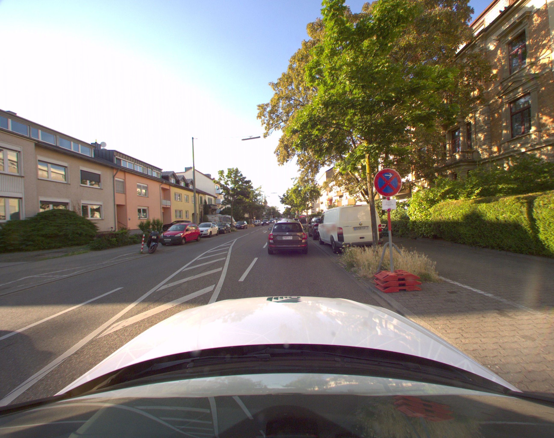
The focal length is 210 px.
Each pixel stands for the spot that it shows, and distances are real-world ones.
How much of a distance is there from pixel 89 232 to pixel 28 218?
3167mm

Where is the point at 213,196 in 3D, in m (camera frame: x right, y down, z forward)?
(-17.41, -5.35, 53.49)

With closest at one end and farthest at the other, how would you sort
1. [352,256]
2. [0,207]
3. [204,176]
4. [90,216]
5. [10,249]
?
[352,256] → [10,249] → [0,207] → [90,216] → [204,176]

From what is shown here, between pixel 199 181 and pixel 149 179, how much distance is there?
28.2m

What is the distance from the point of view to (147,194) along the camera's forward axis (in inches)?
1118

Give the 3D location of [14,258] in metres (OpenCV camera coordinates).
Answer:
(-13.62, 2.06, 10.60)

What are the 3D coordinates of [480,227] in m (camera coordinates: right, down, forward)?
(6.67, 0.32, 6.93)

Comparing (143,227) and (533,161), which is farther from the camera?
(143,227)

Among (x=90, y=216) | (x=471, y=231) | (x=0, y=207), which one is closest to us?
(x=471, y=231)

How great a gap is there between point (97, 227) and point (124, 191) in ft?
29.6

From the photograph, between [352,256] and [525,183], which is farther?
[525,183]

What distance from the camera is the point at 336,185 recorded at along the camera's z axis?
61.6 ft

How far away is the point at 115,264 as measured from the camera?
28.0ft

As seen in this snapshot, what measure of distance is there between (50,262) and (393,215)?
17304 mm

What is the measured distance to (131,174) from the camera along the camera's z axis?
83.8 ft

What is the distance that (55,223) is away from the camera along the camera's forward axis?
14.5 meters

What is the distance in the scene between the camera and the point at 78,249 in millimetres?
12981

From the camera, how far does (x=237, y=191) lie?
27.5 metres

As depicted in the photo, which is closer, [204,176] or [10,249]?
[10,249]

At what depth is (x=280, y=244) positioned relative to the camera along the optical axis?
26.7ft

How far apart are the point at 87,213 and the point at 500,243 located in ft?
106

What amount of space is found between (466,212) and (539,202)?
2.09 metres

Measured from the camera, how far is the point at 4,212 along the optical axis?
14.6m
